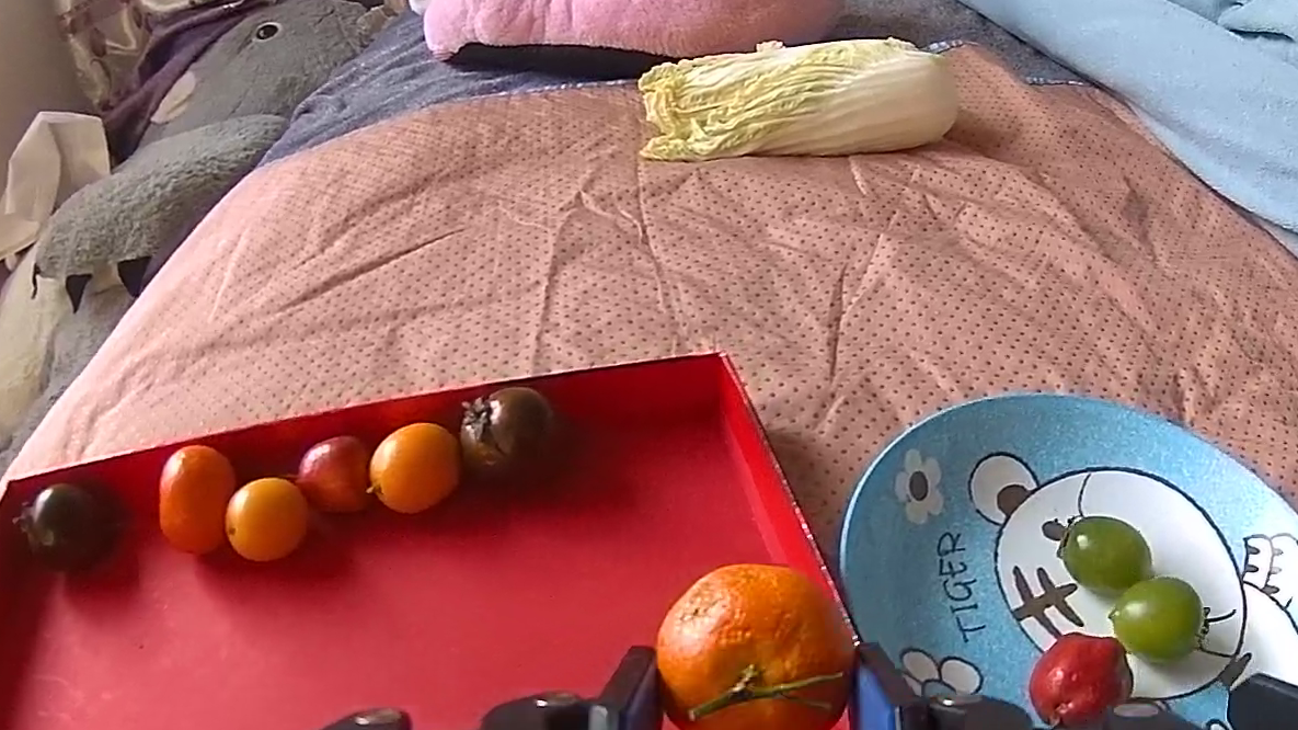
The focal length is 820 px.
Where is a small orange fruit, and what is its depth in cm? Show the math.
Pixel: (751, 650)
Opposite edges: (657, 663), (852, 663)
Size in pixels = 852 - 657 = 195 px
True size ≈ 3.4 cm
Distance from the camera = focal length * true size / size in pixels = 820 * 3.4 / 195 = 14.3 cm
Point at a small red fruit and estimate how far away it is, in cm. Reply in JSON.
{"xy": [1080, 674], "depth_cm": 22.8}
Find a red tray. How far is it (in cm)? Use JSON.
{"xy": [82, 699], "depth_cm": 21.7}
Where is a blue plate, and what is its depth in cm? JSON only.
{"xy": [953, 575], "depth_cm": 28.9}
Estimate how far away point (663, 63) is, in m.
0.569
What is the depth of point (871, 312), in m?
0.397
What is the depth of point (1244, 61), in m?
0.455
